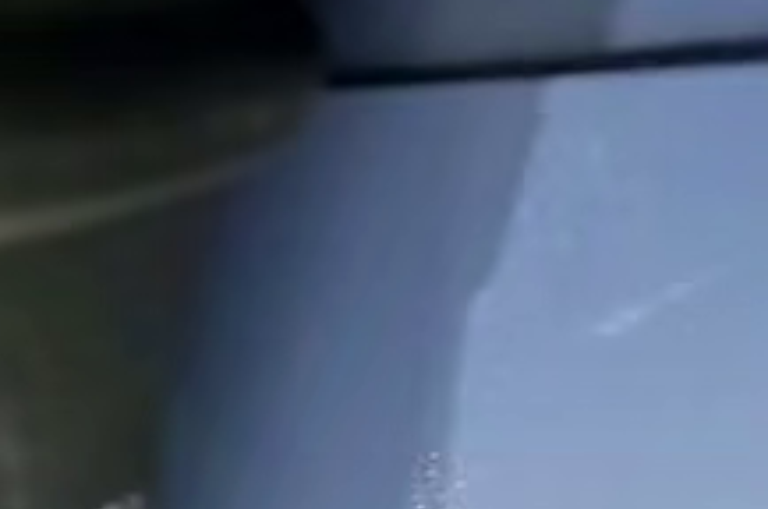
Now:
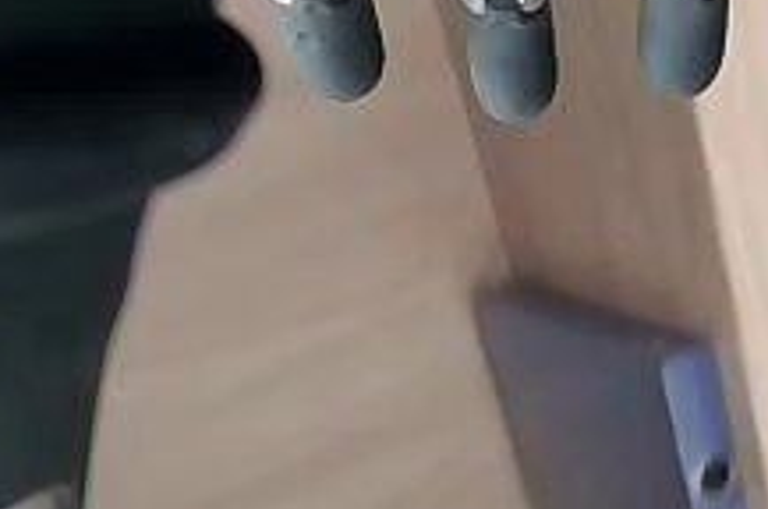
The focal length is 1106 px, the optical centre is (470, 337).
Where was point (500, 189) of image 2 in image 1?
out of view
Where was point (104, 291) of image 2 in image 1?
on the gripper
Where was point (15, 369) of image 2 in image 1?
on the gripper
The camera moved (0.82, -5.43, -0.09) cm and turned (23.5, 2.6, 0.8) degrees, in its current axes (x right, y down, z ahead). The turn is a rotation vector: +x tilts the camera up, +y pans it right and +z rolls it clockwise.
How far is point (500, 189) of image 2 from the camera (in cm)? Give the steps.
In image 1: out of view, so can't triangulate
Depth by eye ≈ 72.4 cm
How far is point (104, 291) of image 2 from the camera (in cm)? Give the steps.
In image 1: it moves with the camera, so can't triangulate
Depth by eye ≈ 6.7 cm
